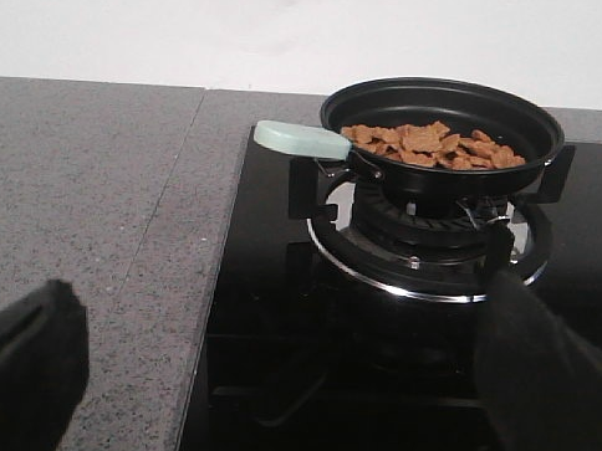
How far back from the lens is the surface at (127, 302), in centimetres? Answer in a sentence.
I'd estimate 38.7 cm.
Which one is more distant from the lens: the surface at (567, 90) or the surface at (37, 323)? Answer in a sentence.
The surface at (567, 90) is further away.
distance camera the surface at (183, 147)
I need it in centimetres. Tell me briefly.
56.6 cm, roughly.
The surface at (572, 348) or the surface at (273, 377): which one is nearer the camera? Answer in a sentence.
The surface at (572, 348) is closer to the camera.
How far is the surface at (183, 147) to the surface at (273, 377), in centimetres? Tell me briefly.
About 29.2 cm apart.
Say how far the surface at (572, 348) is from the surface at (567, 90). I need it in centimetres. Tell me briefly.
Approximately 67.7 cm.
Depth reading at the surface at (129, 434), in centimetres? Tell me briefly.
Approximately 30.9 cm.
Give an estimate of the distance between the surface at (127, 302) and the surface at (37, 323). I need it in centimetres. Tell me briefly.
Best guess: 31.2 cm.
